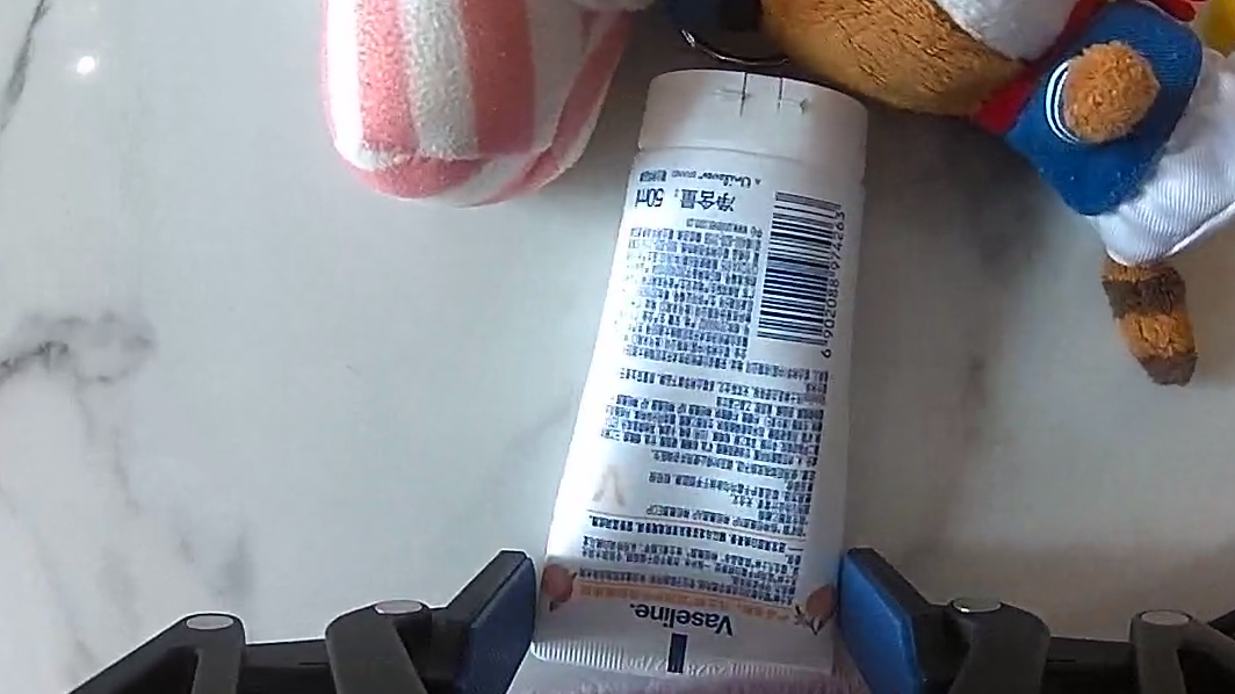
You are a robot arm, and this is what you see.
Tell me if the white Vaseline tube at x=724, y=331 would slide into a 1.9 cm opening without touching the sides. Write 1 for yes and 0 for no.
0
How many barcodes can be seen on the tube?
One barcode
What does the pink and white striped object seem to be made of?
Soft, fuzzy plush fabric
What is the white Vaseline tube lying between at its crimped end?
The crimped end of the tube is between the two blue-padded gripper jaws.
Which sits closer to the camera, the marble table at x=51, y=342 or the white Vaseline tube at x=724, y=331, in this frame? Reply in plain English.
The white Vaseline tube, I think.
